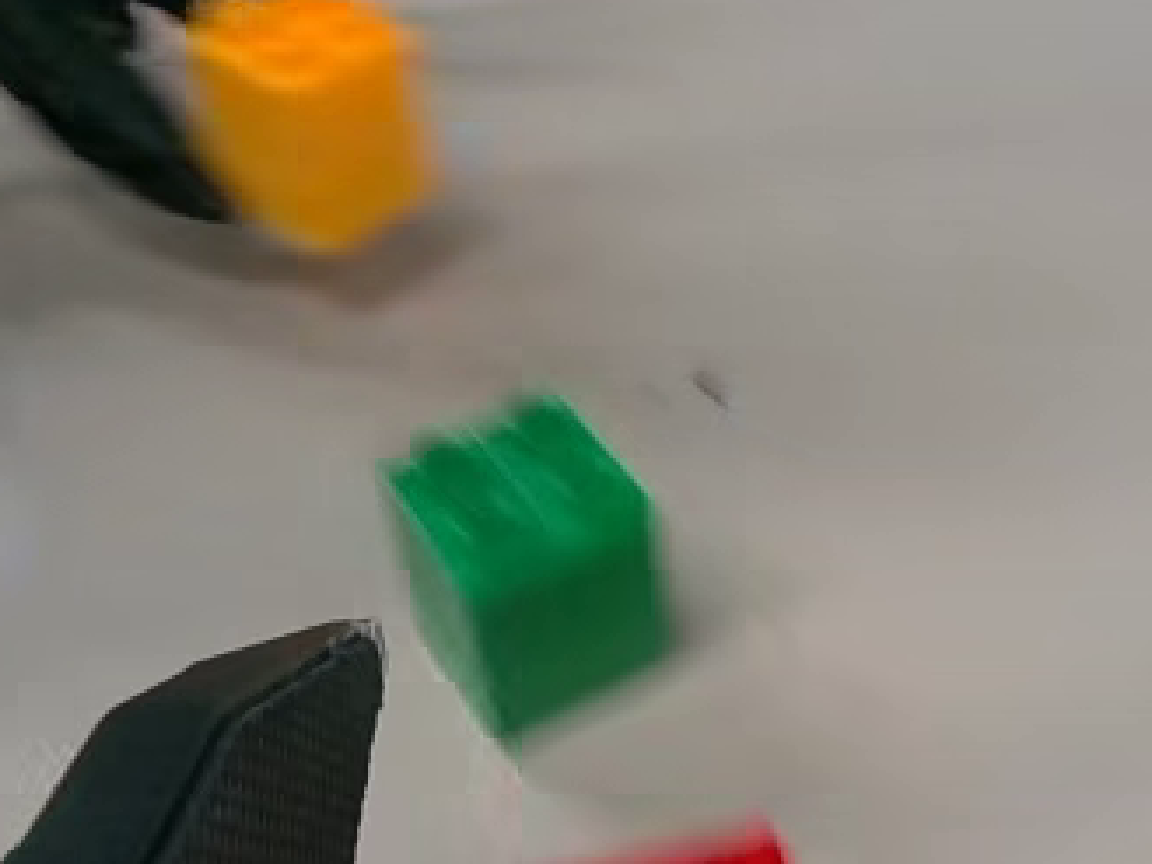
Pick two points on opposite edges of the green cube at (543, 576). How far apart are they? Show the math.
Actual span ≈ 4.6 cm
Edges: (463, 432), (607, 692)
Span in the image = √((607 - 463)² + (692 - 432)²) = 297 px
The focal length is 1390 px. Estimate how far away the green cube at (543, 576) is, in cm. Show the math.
Distance = focal length × actual span / span in the image = 1390 × 4.6 / 297 = 21.5 cm
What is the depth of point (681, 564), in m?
0.23
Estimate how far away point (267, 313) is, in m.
0.29
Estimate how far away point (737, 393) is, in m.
0.26
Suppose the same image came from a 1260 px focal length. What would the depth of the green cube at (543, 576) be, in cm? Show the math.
Distance = focal length × actual span / span in the image = 1260 × 4.6 / 297 = 19.5 cm
